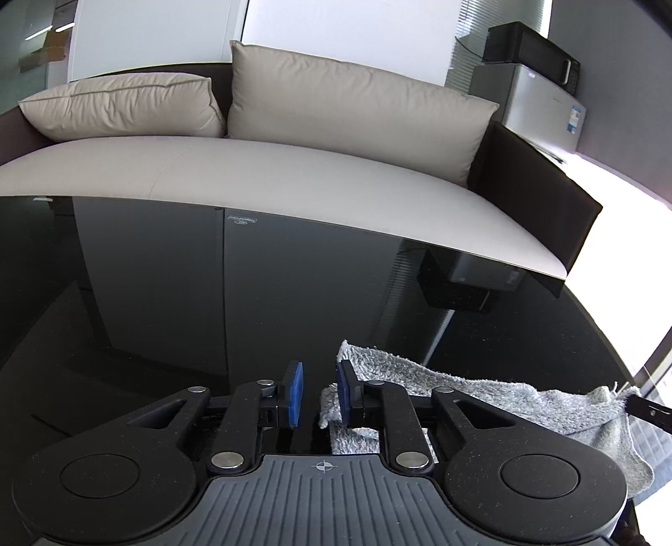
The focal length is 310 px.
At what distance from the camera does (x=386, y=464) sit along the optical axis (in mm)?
60

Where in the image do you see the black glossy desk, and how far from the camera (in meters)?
[168,294], 0.241 meters

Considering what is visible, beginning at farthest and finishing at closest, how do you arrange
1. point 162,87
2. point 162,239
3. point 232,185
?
point 162,87 → point 232,185 → point 162,239

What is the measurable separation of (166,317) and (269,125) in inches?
36.81

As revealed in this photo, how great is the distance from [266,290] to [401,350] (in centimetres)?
12.3

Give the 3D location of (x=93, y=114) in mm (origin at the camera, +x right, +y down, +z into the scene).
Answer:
(-842, -667, 776)

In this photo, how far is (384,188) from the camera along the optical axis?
71.1 cm

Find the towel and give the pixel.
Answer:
(483, 397)

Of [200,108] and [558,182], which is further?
[200,108]

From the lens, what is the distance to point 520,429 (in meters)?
0.064

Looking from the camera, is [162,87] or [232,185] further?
[162,87]

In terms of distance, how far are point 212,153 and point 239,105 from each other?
0.336 m

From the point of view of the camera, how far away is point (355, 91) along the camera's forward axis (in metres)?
0.864

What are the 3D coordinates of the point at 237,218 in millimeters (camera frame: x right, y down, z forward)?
(-104, -94, 369)

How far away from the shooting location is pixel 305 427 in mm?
163

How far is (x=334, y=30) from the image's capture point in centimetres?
96.1

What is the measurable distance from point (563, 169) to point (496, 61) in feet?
2.069

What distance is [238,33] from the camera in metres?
0.970

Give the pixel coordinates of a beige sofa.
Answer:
(294, 181)

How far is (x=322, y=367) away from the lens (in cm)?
21.0
